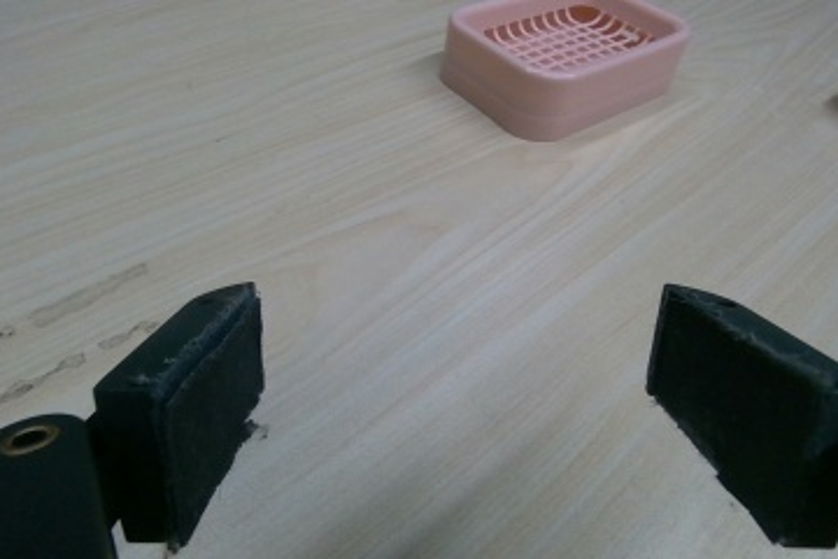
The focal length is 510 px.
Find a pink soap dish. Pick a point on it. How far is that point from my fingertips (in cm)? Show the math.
Where the fingertips would meet: at (455, 313), depth ≈ 11.4 cm
Pink soap dish: at (534, 78), depth ≈ 23.6 cm
Forward = object depth - fingertip depth = 23.6 - 11.4 = 12.2 cm
Right of the fingertips ≈ 4.7 cm
Down from the fingertips ≈ -10.2 cm
Distance = √(forward² + right² + down²) = √(12.2² + 4.7² + (-10.2)²) = 16.6 cm
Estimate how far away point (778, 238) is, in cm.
22.4
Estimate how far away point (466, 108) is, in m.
0.27
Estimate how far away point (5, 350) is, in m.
0.17
